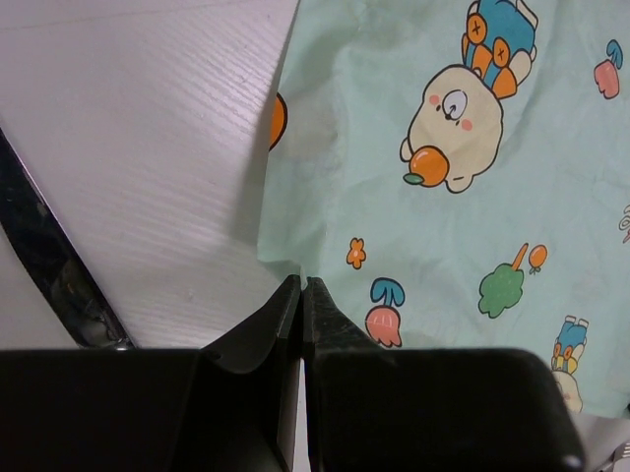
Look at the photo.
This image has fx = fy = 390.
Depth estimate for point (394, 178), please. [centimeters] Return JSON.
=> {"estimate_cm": 21.0}
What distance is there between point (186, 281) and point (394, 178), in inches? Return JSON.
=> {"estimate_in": 4.7}
